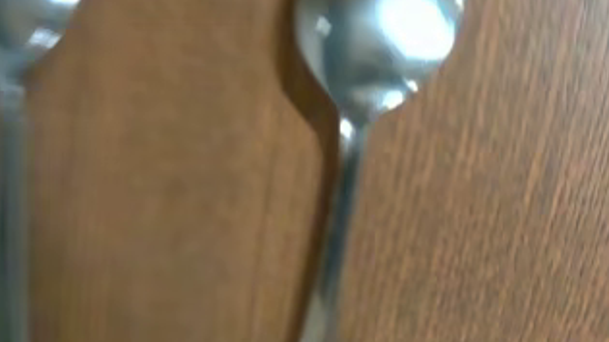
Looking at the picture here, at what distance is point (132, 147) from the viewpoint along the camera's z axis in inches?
7.33

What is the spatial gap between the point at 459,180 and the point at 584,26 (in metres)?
0.053

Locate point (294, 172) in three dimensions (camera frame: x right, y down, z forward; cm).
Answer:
(-0.2, 0.1, 17.8)

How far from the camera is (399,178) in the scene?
0.567 ft

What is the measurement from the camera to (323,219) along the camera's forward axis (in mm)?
178

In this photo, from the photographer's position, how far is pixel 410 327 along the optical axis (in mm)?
177

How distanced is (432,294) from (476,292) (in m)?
0.013

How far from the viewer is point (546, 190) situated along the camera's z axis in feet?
0.544

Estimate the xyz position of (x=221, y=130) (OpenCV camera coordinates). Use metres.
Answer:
(-0.023, -0.011, 0.181)

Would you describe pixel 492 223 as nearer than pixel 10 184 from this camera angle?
Yes

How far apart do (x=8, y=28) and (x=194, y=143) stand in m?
0.062

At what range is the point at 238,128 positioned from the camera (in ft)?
0.590

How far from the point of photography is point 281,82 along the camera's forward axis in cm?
17.6

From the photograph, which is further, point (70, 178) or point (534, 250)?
point (70, 178)

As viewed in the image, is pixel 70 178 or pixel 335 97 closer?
pixel 335 97

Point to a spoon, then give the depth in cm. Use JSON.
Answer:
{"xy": [360, 134], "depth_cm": 17.3}

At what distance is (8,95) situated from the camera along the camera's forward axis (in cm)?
19.1

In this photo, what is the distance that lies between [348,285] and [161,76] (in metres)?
0.079
